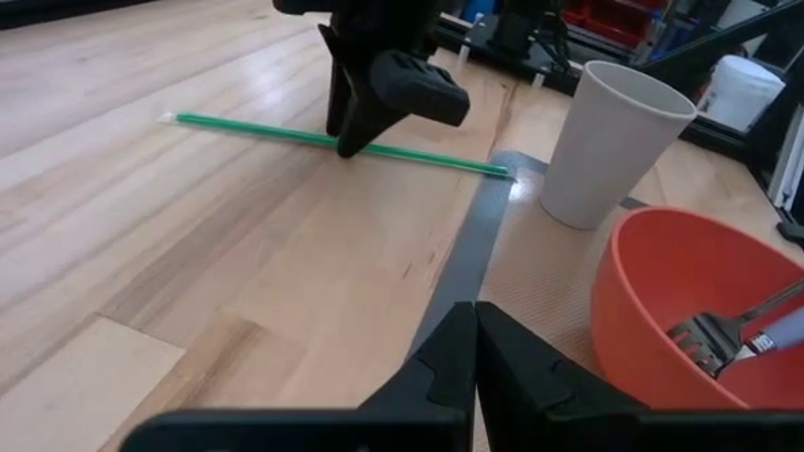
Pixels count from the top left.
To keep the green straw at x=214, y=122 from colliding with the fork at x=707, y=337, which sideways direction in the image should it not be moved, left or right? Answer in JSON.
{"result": "right"}
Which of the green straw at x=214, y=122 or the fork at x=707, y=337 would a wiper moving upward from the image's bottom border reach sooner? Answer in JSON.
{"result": "the fork"}
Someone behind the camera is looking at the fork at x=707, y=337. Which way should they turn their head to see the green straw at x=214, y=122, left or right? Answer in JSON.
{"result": "left"}
